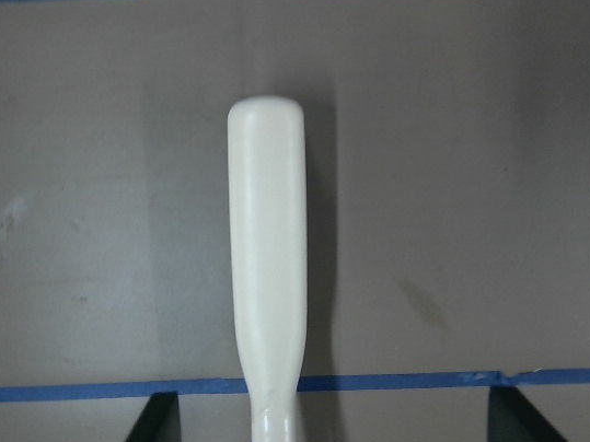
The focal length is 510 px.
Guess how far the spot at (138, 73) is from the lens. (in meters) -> Around 0.302 m.
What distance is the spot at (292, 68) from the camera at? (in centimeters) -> Depth: 30.2 cm.
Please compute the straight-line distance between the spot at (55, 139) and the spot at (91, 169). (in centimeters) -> Somewhere around 2.8 cm.
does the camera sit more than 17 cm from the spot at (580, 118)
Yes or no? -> Yes.
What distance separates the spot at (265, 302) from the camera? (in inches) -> It's about 10.4 in away.
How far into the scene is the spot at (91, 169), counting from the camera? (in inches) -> Close to 12.1 in.
